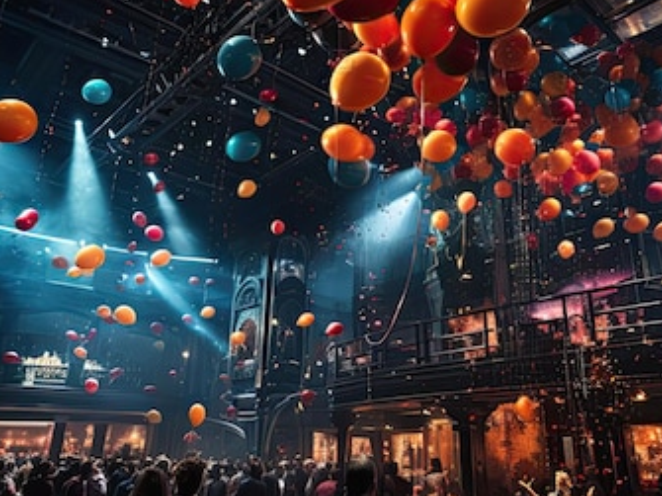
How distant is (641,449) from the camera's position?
10603 millimetres

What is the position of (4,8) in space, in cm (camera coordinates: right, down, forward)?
(-608, -449, 993)

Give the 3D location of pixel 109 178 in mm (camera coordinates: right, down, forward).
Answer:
(-7838, -2466, 18626)

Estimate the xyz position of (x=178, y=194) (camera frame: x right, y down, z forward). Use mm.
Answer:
(-5629, -1992, 19337)

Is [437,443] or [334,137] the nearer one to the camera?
[334,137]

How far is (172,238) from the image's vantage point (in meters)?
22.2

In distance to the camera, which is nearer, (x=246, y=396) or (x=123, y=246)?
(x=246, y=396)

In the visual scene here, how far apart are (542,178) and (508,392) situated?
13.1ft

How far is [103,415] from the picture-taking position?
20.0 meters

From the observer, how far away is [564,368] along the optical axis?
8.51 m

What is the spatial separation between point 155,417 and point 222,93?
1303cm

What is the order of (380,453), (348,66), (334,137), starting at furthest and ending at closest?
(380,453) > (334,137) > (348,66)

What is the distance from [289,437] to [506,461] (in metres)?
7.21

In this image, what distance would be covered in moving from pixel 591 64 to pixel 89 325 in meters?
20.0

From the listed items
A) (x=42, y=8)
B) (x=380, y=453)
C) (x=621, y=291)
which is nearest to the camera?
(x=42, y=8)

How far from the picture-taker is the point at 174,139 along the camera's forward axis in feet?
44.8

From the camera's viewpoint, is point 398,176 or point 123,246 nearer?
point 398,176

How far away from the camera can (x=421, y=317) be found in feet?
50.3

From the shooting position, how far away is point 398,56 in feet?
16.8

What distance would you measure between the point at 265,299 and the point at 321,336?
2471mm

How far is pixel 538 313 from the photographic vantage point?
1328 centimetres

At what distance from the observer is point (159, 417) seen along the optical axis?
19272 mm

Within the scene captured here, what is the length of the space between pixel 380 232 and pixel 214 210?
281 inches
